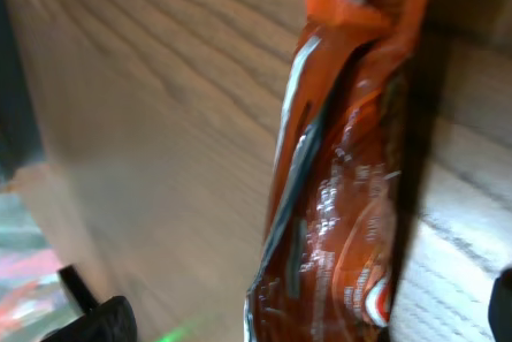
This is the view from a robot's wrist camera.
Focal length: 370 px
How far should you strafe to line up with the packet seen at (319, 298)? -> Close to 0.4 cm right.
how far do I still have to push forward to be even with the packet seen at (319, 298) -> The packet seen at (319, 298): 1.1 cm.
